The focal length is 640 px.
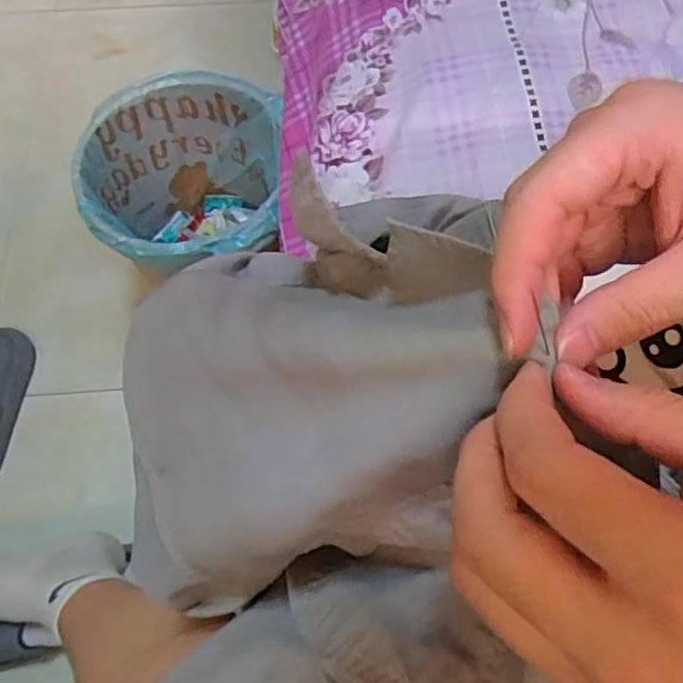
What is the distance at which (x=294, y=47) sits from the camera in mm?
677

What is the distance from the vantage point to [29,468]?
2.870ft

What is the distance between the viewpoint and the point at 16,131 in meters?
1.106

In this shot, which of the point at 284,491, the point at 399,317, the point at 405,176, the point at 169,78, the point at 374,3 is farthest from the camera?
the point at 169,78

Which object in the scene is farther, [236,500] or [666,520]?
[236,500]

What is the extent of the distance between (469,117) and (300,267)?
25.1 cm

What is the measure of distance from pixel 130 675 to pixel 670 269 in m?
0.404

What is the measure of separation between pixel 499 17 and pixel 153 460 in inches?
19.46

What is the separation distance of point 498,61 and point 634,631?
521mm

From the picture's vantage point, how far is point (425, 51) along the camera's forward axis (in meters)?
0.570

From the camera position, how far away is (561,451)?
15.3 cm

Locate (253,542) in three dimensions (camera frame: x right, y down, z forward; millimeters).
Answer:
(-39, 89, 291)

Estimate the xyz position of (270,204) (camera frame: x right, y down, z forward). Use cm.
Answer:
(-7.9, -15.3, 72.0)

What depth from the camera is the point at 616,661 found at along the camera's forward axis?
142 millimetres

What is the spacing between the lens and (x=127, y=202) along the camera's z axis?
863 mm

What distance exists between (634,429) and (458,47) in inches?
19.15

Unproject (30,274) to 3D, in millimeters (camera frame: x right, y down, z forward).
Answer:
(-466, -102, 995)

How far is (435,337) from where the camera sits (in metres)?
0.208

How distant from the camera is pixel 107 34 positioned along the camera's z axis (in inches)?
47.94

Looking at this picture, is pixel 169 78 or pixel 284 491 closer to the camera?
pixel 284 491

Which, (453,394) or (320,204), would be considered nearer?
(453,394)

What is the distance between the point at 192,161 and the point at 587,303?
31.80 inches

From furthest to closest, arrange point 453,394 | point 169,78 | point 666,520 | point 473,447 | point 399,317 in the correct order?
point 169,78 > point 399,317 > point 453,394 > point 473,447 > point 666,520
